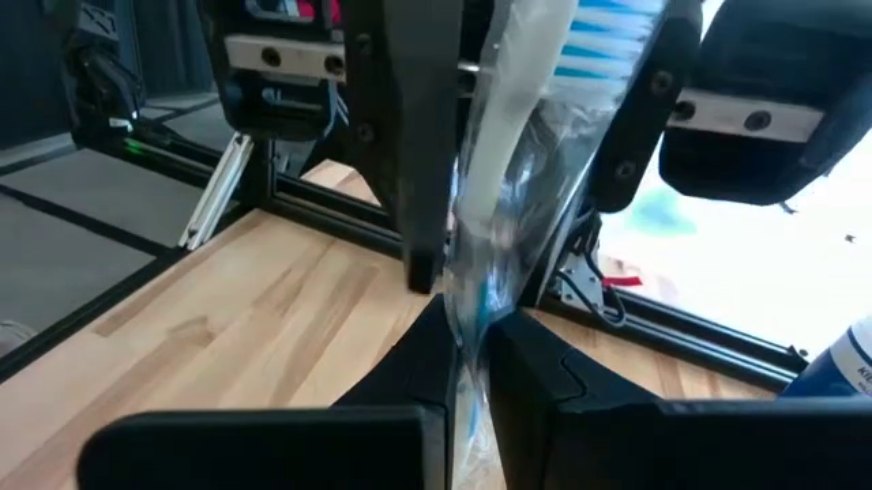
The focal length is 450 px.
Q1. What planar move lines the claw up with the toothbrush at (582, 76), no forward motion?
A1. Right 1.9 cm and up 5.5 cm

